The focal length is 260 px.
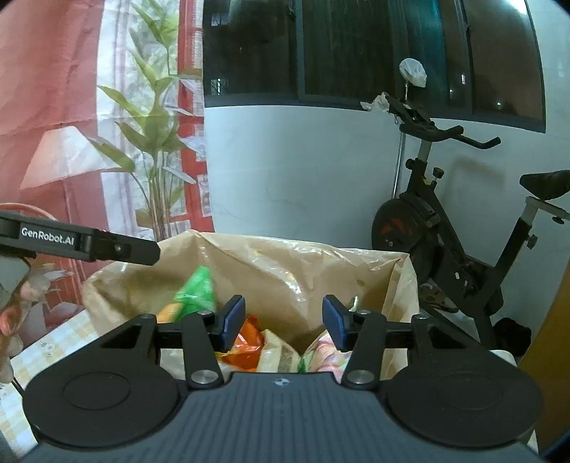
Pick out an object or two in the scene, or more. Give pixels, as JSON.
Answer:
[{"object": "pale packet", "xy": [324, 353]}]

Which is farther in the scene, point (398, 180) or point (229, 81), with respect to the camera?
point (398, 180)

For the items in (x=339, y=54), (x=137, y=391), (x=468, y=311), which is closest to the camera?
(x=137, y=391)

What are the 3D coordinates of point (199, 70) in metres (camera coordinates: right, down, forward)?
(-0.272, -0.545, 0.727)

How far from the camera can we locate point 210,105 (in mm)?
1058

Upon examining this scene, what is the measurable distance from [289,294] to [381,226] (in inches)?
47.85

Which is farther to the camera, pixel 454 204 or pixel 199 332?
pixel 454 204

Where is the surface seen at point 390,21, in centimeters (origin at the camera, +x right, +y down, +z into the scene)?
(75.0, -147.2, 127.0)

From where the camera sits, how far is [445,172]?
1.211 meters

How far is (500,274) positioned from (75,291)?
1.381 meters

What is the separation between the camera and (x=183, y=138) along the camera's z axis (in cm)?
74.7

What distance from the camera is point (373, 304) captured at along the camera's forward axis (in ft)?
0.940

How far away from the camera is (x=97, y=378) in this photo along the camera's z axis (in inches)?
1.80

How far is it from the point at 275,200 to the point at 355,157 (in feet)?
1.683

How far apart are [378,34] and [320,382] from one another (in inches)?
77.52

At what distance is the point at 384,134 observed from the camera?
140.8cm

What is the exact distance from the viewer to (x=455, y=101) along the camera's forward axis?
1152mm

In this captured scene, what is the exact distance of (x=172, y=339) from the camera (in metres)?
0.083
